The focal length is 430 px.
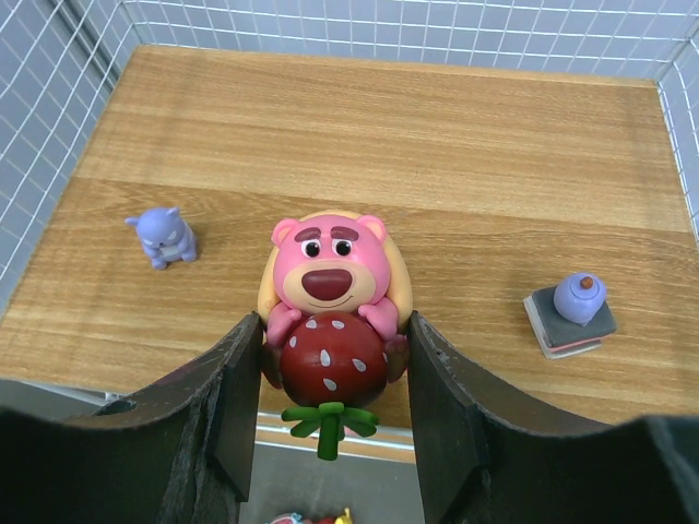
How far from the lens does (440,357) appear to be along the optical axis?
0.104 meters

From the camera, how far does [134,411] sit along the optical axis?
70 millimetres

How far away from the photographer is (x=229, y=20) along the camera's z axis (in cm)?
23.1

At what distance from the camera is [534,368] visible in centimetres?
16.3

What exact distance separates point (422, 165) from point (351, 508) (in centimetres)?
45.4

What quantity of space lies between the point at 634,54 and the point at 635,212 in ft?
0.294

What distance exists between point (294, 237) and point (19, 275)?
0.138m

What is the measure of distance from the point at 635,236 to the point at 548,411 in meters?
0.151

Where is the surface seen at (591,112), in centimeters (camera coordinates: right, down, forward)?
(12.4, -7.9, 21.8)

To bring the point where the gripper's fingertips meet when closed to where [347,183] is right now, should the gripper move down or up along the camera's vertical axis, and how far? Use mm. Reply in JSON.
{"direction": "up", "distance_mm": 59}

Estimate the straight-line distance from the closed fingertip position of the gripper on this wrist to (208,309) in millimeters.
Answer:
61

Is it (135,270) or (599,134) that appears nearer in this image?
(135,270)

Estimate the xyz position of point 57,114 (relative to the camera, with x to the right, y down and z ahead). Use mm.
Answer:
(-135, -70, 196)

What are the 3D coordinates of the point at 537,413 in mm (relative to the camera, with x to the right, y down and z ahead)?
(31, 25, 71)

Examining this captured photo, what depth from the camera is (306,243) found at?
0.129m

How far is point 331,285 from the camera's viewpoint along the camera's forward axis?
124 mm

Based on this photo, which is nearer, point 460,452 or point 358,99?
point 460,452

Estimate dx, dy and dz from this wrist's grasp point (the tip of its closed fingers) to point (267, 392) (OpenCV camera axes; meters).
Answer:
(-0.027, 0.028, 0.012)

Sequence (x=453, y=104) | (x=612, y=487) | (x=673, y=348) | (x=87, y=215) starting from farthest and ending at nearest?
(x=453, y=104) → (x=87, y=215) → (x=673, y=348) → (x=612, y=487)

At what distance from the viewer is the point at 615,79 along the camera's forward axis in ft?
0.748

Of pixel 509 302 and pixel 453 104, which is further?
pixel 453 104

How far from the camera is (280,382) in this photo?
0.131 m

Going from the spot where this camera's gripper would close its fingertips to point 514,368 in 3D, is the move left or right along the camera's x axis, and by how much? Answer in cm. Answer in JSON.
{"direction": "right", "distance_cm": 6.7}

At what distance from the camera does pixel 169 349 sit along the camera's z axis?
169mm

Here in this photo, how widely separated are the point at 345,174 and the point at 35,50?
0.143 meters

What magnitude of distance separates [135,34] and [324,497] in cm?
50.2

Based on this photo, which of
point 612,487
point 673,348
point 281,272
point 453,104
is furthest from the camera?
point 453,104
